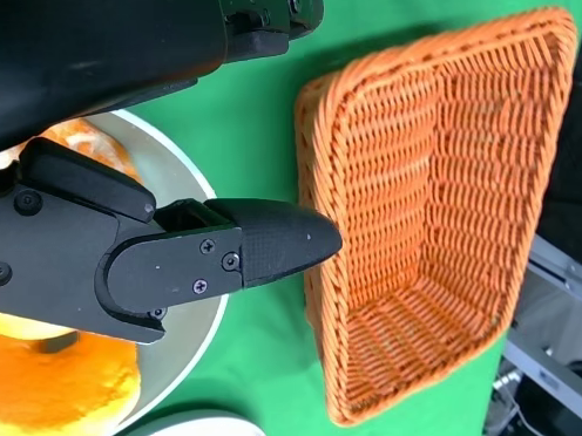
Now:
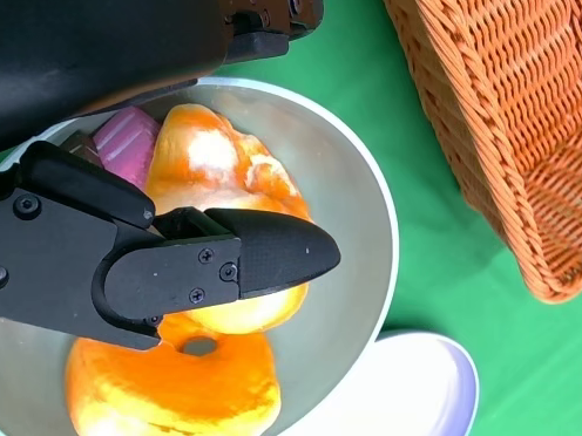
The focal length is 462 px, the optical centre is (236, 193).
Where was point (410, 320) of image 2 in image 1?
[229, 404]
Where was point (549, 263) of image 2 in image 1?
[349, 391]
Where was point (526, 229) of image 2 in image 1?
[339, 370]
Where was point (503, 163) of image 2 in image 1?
[339, 321]
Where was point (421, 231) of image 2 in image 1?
[263, 333]
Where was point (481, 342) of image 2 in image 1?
[282, 429]
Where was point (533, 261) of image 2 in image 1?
[337, 395]
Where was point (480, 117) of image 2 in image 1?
[333, 286]
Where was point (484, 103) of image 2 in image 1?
[338, 277]
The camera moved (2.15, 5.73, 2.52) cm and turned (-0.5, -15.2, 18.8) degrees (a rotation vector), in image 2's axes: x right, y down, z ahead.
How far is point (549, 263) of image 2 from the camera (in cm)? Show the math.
Same point in image 1: (349, 391)
Lens distortion: small
Corrected for the turn = (349, 391) rotated by (0.5, 15.2, -18.8) degrees = (557, 337)
Shift in y = 337 − 263 = 74 px
Pixels from centre = 337 − 193 = 144 px
Depth = (focal length × move down − pixels from centre × move ahead) ÷ shift = (462 × 5.73 − 144 × 2.52) ÷ 74 = (2647.26 − 362.88) ÷ 74 = 2284.38 ÷ 74 = 30.9 cm
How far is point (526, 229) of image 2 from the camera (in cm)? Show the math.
Same point in image 1: (339, 370)
Lens distortion: small
Corrected for the turn = (339, 370) rotated by (0.5, 15.2, -18.8) degrees = (537, 317)
Shift in y = 317 − 229 = 88 px
Pixels from centre = 317 − 193 = 124 px
Depth = (focal length × move down − pixels from centre × move ahead) ÷ shift = (462 × 5.73 − 124 × 2.52) ÷ 88 = (2647.26 − 312.48) ÷ 88 = 2334.78 ÷ 88 = 26.5 cm
